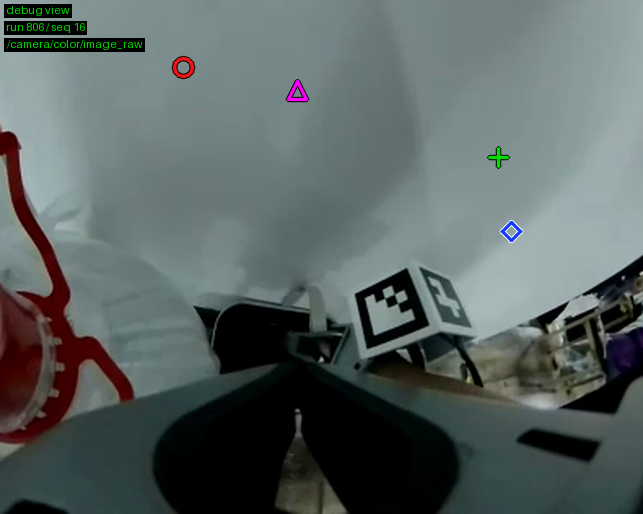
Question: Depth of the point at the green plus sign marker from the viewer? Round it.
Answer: 18 cm

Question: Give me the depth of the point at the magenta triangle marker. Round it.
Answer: 14 cm

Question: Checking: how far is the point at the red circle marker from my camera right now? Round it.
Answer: 11 cm

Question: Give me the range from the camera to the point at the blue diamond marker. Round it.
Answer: 27 cm

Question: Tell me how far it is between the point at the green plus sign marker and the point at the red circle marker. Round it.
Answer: 25 cm

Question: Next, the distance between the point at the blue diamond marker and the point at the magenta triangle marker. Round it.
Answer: 29 cm

